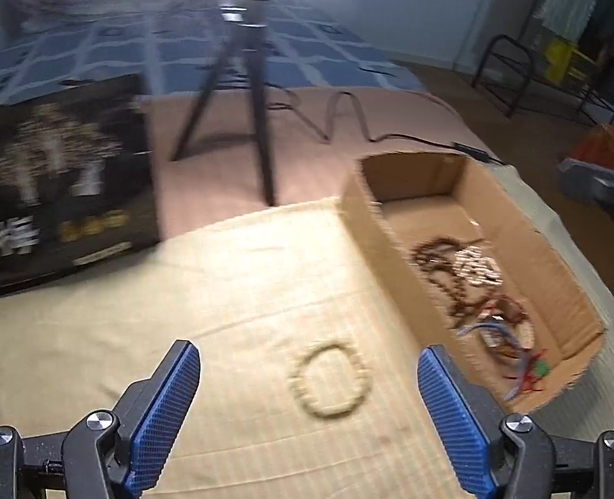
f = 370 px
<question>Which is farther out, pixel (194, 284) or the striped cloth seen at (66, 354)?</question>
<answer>Pixel (194, 284)</answer>
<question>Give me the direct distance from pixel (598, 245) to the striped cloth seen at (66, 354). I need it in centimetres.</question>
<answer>Approx. 152.2 cm</answer>
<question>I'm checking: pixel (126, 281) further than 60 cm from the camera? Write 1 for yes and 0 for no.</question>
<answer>0</answer>
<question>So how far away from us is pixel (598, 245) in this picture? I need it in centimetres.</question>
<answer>Approx. 105.3 cm</answer>
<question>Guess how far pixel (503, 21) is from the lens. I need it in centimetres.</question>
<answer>Approx. 168.1 cm</answer>
